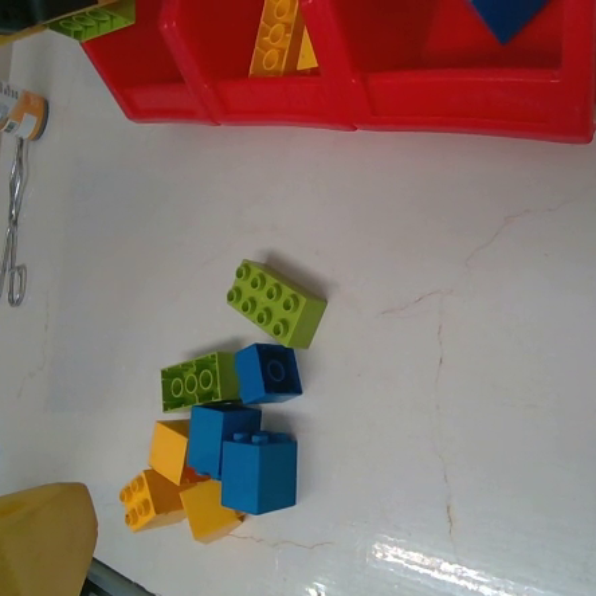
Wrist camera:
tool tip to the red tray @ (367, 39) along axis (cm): 21.5
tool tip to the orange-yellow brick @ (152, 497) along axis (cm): 18.4
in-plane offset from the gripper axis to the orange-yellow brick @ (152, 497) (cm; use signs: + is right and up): [-13.0, -18.3]
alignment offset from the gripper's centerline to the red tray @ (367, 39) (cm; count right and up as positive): [0.6, 8.0]
